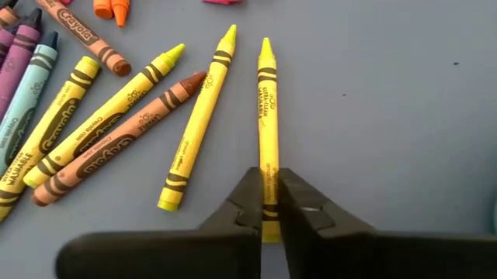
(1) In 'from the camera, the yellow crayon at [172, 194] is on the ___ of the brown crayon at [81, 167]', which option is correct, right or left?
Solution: right
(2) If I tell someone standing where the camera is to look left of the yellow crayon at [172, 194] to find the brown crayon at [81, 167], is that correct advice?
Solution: yes
